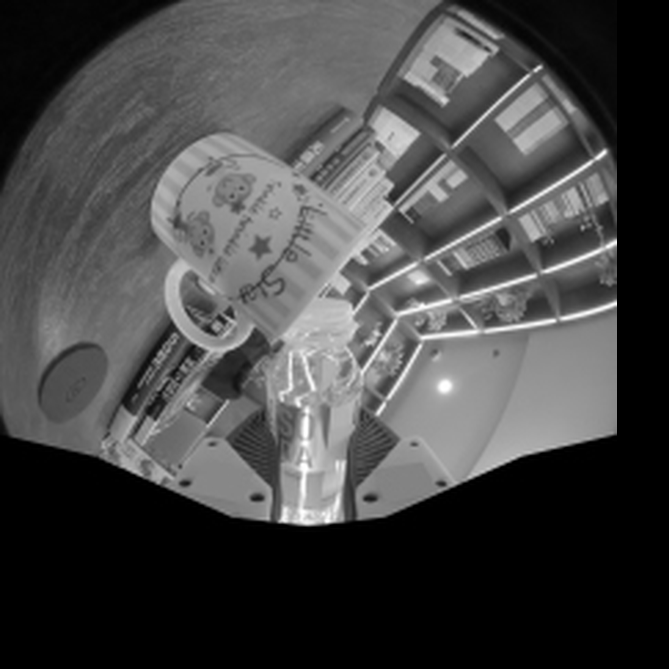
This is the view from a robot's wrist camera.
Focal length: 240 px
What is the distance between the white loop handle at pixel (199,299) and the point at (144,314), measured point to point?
0.083 m.
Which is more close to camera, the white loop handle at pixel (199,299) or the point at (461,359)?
The white loop handle at pixel (199,299).
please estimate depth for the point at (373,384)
2.428 m.
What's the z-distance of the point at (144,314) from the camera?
0.156 m.
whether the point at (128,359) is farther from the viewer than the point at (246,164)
Yes.
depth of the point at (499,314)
1.296 m.
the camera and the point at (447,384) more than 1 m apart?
Yes.
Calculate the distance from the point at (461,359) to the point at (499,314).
0.769 m.
